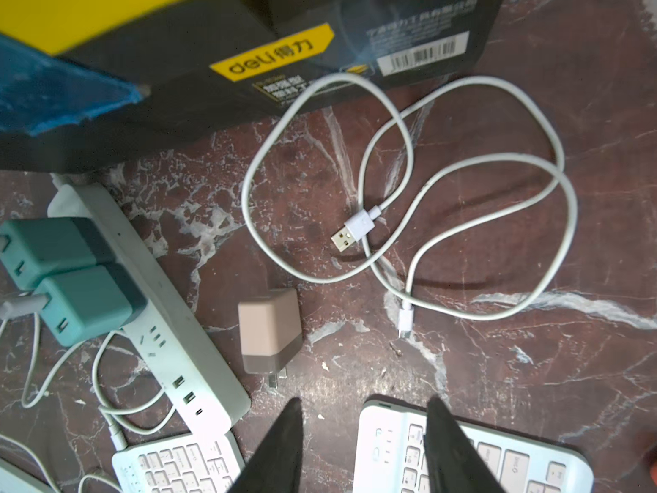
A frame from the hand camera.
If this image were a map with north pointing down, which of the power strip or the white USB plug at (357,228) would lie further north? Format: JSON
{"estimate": "the power strip"}
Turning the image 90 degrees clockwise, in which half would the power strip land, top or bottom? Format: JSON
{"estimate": "top"}
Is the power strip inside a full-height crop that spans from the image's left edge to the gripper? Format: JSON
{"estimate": "yes"}
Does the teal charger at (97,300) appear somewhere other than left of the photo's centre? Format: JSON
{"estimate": "no"}
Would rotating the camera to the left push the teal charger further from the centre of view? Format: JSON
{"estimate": "no"}
